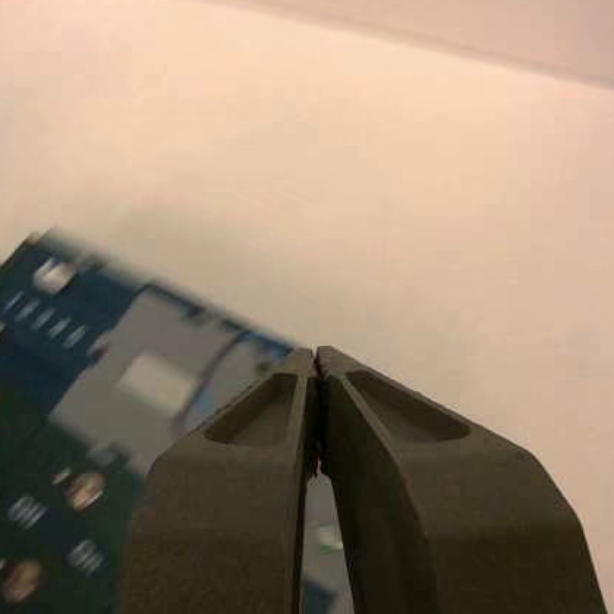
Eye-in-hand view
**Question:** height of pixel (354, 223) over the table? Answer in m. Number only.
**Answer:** 0.000

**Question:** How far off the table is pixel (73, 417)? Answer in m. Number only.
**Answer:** 0.085

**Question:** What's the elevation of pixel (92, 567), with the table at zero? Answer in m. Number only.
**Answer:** 0.085

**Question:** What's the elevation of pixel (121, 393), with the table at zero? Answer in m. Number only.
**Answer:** 0.085

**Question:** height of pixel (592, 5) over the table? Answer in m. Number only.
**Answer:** 0.077

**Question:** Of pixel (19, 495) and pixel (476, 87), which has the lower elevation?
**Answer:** pixel (476, 87)

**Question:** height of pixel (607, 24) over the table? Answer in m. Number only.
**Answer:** 0.062

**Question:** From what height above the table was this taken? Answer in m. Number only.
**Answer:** 0.431

